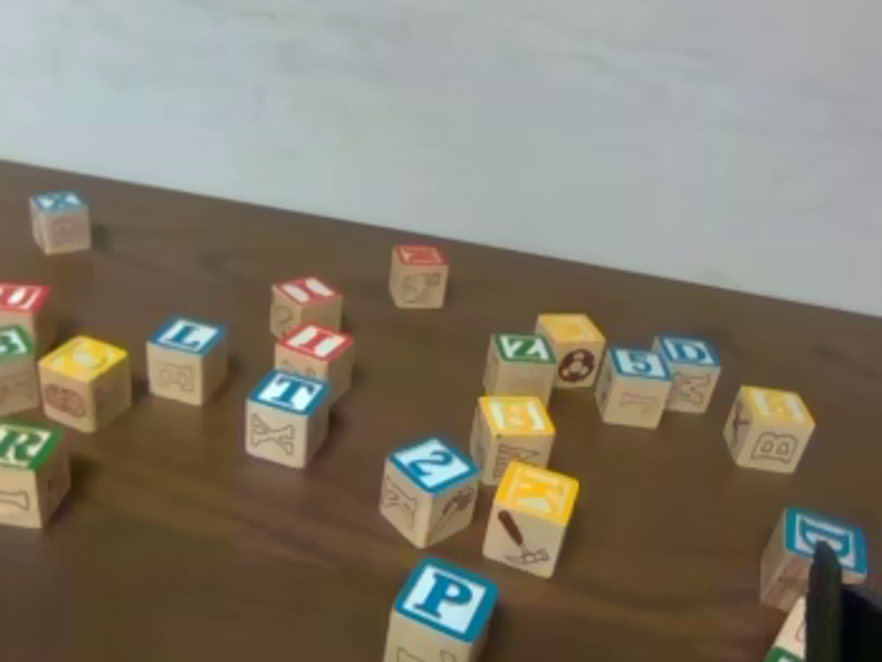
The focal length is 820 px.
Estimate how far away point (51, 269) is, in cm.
51.5
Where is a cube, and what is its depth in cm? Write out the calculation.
Location: (451, 595)
Edge pixels: (395, 608), (482, 644)
Apparent size = sqrt((482 - 395)**2 + (644 - 608)**2) = 94 px
Physical size ~ 3.1 cm
Distance = focal length * physical size / apparent size = 820 * 3.1 / 94 = 27.0 cm
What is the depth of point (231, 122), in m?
0.613
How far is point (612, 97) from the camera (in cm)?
55.1
